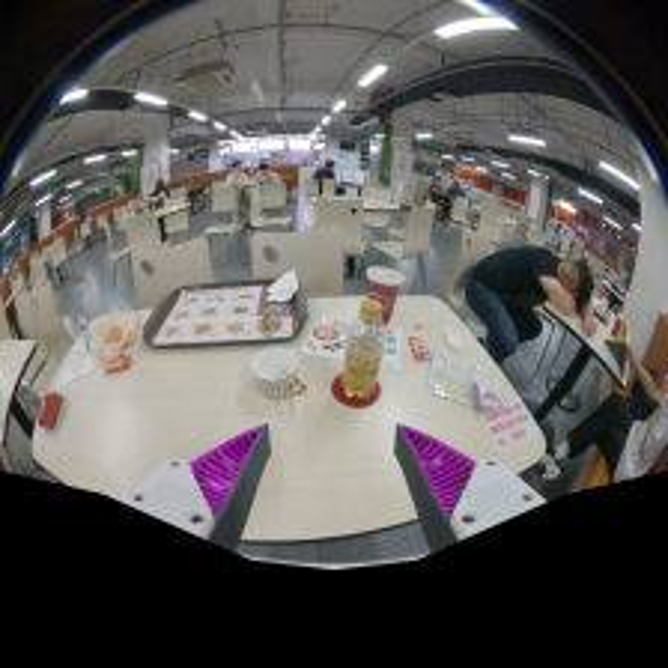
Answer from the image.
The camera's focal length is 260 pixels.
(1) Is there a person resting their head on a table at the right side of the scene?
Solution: Yes, a person in dark clothing is leaning over a table with their head down.
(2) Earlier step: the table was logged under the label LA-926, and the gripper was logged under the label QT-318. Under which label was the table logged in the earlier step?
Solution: Label LA-926
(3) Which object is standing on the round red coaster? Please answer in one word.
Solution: Bottle
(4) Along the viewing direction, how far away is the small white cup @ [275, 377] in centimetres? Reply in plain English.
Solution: Looking through the camera, the small white cup @ [275, 377] is about 41.4 cm away.
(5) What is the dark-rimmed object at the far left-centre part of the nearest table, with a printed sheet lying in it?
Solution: It is a serving tray lined with a printed paper sheet.
